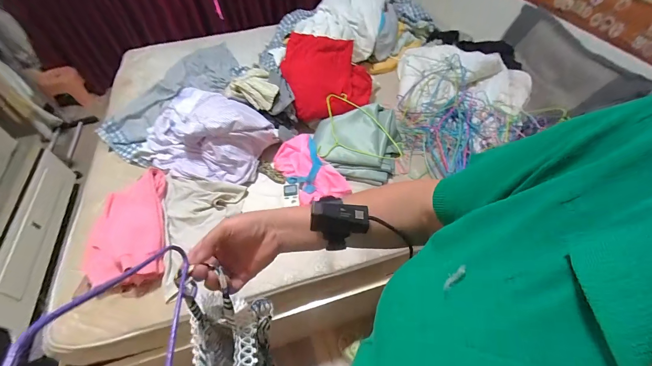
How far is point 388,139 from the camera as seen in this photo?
1216 mm

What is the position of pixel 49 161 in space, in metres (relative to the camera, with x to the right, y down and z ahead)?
(-1.578, -0.124, 1.717)

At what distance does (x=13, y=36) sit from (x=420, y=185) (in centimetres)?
245.7

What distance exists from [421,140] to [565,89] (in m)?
0.616

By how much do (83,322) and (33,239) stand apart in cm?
91.9

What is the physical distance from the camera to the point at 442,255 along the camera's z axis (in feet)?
0.815

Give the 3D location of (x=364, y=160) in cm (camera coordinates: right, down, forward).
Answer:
(14.6, -8.6, 115.9)

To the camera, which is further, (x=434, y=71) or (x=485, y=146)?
(x=434, y=71)

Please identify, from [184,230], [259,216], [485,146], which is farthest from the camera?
[485,146]

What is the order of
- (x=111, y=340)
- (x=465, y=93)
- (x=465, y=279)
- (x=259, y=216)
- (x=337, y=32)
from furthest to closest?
(x=337, y=32) > (x=465, y=93) > (x=111, y=340) > (x=259, y=216) > (x=465, y=279)

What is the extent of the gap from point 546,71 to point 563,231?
1.433m

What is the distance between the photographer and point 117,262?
89.9 cm

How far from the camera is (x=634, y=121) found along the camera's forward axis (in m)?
0.173

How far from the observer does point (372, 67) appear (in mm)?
1726

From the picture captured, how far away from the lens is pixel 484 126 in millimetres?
1219

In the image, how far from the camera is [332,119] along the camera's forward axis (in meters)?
1.293

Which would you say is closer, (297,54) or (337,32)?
(297,54)

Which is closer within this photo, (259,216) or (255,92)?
(259,216)

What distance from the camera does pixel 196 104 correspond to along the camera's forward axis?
127.3 centimetres

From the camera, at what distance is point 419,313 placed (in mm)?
247

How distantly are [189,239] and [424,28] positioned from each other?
6.514 ft

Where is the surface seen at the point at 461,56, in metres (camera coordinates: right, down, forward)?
(0.658, -0.614, 1.460)

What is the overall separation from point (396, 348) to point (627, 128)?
230 millimetres
